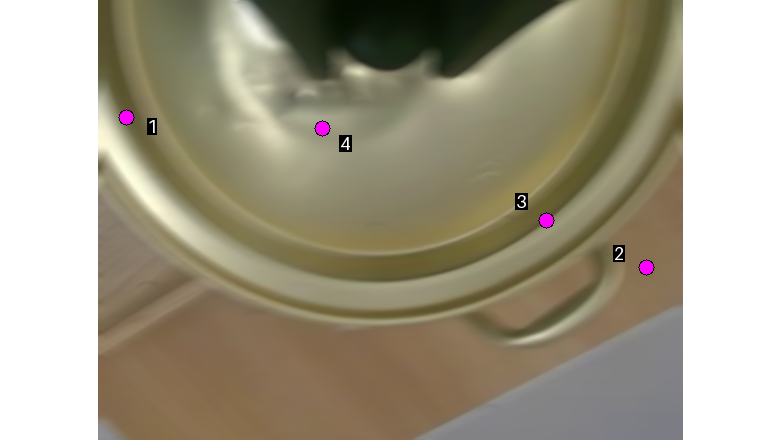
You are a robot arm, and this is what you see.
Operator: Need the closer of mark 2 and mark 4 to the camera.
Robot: mark 4
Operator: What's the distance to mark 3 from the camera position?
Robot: approximately 15.0 centimeters
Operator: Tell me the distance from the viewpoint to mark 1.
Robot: approximately 13.9 centimeters
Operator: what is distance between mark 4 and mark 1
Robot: approximately 5.5 centimeters
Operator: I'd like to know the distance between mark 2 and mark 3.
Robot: approximately 15.7 centimeters
